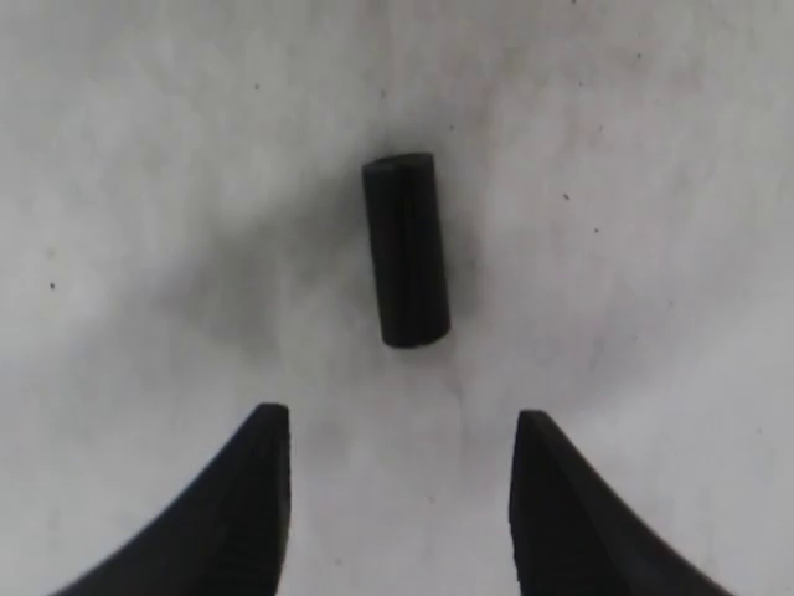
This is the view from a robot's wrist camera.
* **the black sleeve real width:** 0.015 m
* **the black sleeve depth (from camera):** 0.130 m
* **object length the black sleeve:** 0.041 m
